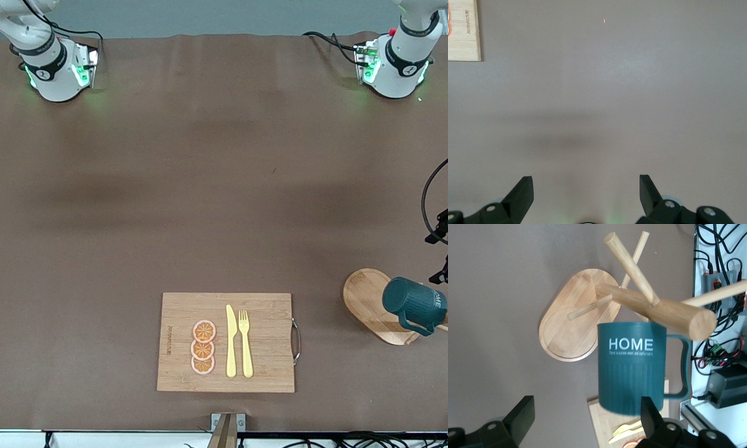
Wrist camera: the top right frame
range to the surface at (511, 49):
23.7 in
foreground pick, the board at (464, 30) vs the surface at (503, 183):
the board at (464, 30)
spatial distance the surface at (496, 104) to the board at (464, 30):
9.9 in
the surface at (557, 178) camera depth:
26.6 in
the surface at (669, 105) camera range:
24.5 in
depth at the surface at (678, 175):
26.1 in
